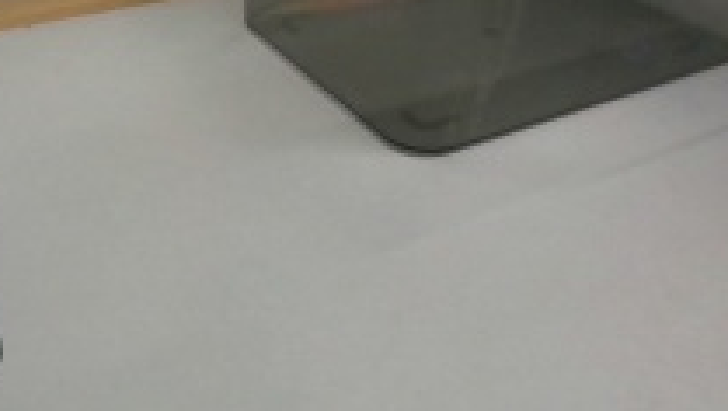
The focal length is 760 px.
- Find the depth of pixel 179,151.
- 0.31 m
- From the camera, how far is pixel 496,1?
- 0.28 m
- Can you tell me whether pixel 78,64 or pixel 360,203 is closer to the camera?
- pixel 360,203
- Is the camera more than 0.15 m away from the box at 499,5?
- yes
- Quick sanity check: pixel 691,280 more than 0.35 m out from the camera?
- no
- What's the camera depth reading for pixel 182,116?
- 0.33 m
